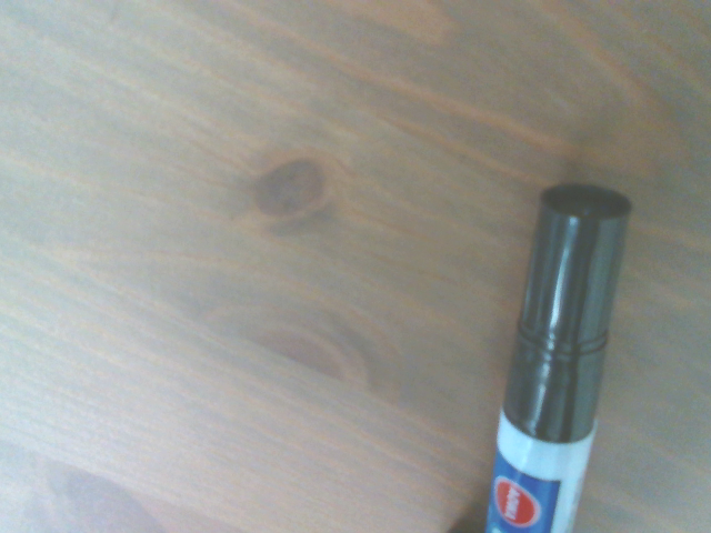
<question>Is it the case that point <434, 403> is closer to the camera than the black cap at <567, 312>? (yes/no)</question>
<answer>no</answer>
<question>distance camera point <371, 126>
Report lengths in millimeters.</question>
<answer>99 mm</answer>
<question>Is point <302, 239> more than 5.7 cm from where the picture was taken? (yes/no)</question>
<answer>yes</answer>
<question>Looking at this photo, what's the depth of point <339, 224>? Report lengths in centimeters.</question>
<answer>10.7 cm</answer>
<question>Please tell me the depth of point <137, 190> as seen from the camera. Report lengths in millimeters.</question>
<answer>105 mm</answer>
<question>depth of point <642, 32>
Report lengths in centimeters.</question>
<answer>9.3 cm</answer>
